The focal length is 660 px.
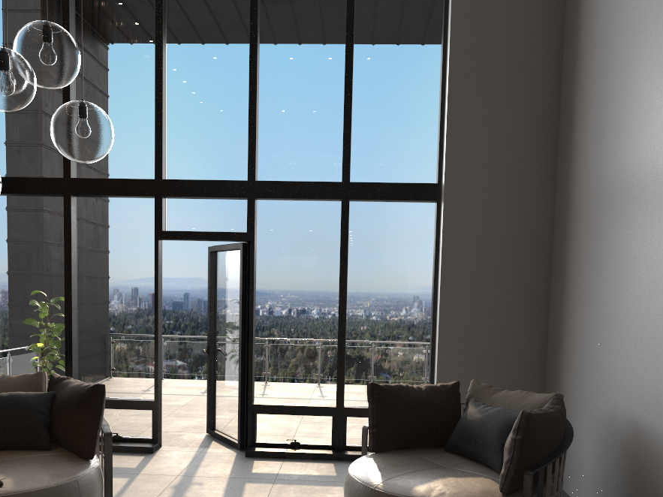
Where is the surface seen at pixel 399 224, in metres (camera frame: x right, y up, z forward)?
(0.62, 0.21, 6.14)

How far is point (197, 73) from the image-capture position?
6299 millimetres

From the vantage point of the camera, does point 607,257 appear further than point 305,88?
No

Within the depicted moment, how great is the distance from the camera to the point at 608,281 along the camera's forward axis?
4.47 meters

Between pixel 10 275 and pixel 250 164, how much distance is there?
2544 millimetres

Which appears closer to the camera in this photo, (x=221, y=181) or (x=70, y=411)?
(x=70, y=411)

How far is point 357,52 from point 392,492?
4.07 meters

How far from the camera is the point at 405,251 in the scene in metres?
6.12

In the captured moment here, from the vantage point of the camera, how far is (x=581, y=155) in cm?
523

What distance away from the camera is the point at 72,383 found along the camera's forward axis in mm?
4497

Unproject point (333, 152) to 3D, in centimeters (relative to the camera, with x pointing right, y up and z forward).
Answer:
(1, 87, 620)

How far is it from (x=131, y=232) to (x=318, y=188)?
181 cm

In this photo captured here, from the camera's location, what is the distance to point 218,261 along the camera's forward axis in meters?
6.71

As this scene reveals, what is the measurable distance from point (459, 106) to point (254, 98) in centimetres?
182

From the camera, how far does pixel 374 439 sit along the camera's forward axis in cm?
454

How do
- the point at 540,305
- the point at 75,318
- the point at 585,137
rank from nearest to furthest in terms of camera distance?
the point at 585,137
the point at 540,305
the point at 75,318

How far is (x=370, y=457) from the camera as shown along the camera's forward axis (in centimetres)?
437

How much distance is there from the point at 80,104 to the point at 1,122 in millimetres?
4357

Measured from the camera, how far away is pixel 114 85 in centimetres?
632

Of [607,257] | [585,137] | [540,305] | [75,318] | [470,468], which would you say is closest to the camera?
[470,468]

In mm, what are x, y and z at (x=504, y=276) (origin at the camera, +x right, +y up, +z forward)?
(1509, -251, 5802)

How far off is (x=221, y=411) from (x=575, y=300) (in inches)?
140

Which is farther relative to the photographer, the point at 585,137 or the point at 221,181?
the point at 221,181
